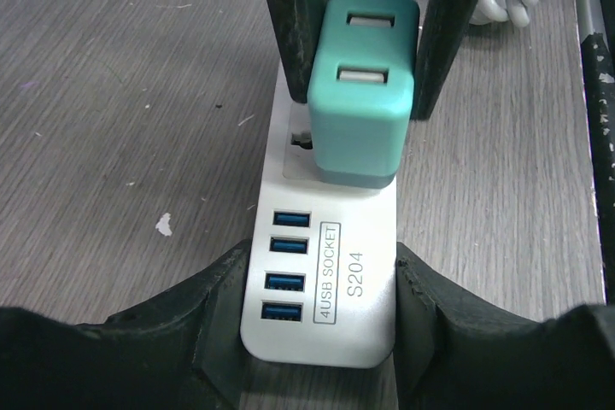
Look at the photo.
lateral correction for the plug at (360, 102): right
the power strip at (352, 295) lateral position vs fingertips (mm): right: 11
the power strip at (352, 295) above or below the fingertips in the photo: below
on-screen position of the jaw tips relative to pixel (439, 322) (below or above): above
